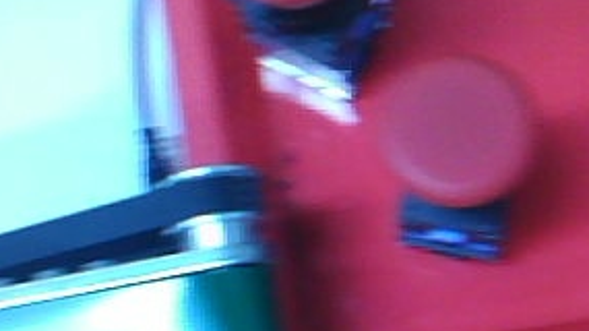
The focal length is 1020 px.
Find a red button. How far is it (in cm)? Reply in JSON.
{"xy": [459, 125], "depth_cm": 24.0}
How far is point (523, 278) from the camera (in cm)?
30.5
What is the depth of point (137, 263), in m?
0.253
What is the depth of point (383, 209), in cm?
31.7
